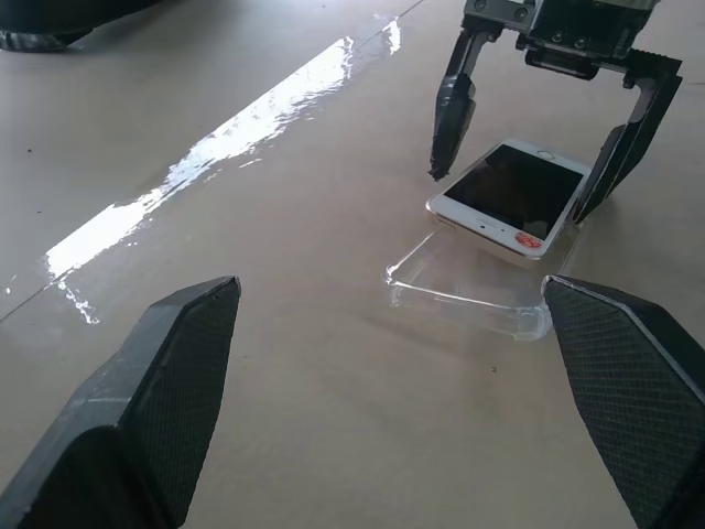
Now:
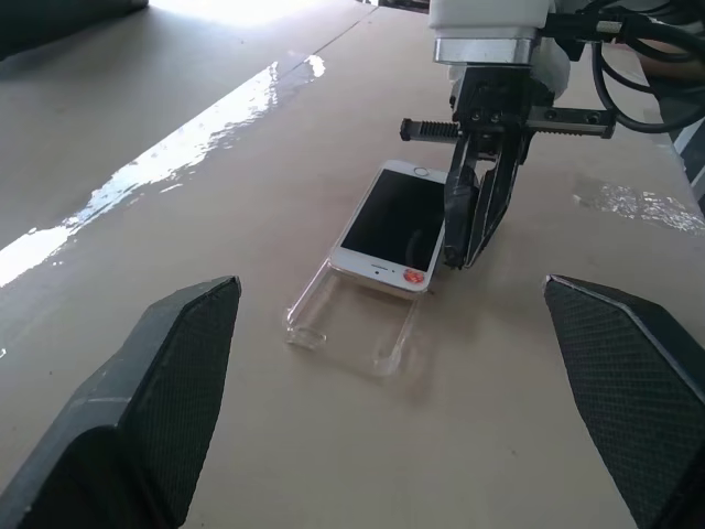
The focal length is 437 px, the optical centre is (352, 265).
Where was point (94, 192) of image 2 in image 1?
[171, 167]
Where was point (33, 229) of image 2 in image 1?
[111, 206]
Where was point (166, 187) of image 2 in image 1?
[245, 162]
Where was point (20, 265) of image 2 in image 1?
[96, 244]
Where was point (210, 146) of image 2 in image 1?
[291, 117]
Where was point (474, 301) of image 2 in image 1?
hidden
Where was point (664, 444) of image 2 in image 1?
on the gripper
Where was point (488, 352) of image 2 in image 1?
hidden
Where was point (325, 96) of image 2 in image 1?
[415, 61]
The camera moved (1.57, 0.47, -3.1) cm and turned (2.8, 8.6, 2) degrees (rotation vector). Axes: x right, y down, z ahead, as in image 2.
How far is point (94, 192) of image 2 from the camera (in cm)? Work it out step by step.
In image 1: (171, 167)
Lens distortion: small
With the camera's turn undone = (171, 167) rotated by (-2.8, -8.6, -2) degrees = (87, 190)
Disparity in x = 87 − 94 = -7 px, too small to triangulate
Depth ≈ 26.5 cm
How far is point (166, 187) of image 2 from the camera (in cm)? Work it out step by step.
In image 1: (245, 162)
Lens distortion: small
With the camera's turn undone = (245, 162) rotated by (-2.8, -8.6, -2) degrees = (170, 185)
Disparity in x = 170 − 166 = 4 px, too small to triangulate
Depth ≈ 27.6 cm
